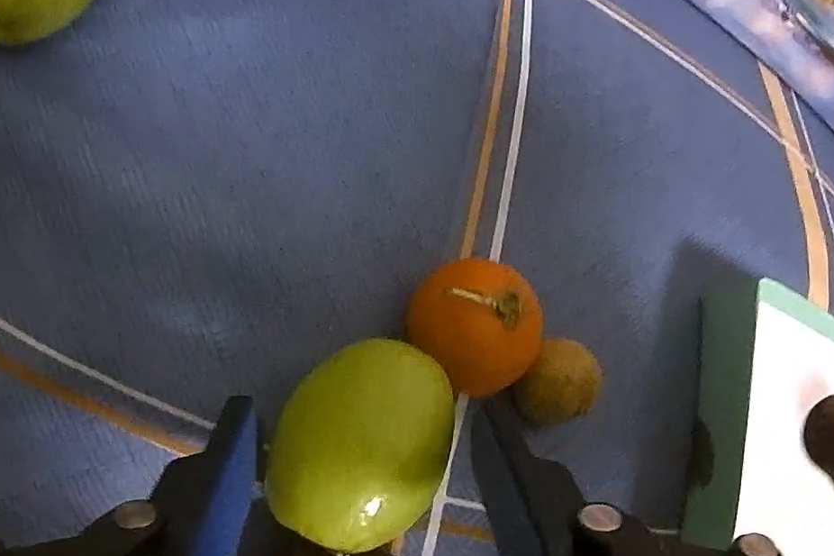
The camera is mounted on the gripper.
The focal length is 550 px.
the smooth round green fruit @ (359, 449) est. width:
4 cm
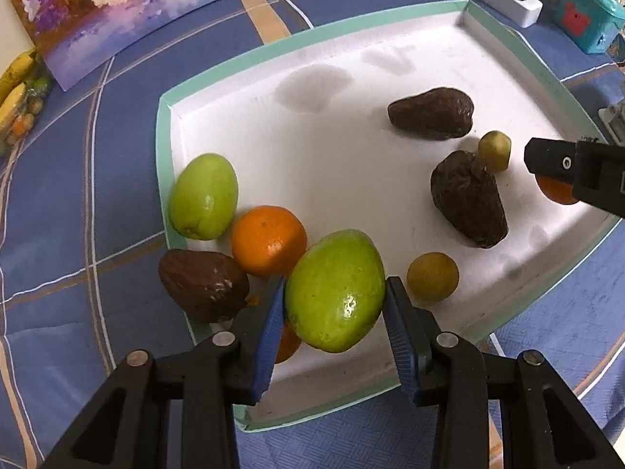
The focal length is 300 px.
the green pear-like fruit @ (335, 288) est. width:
4 cm
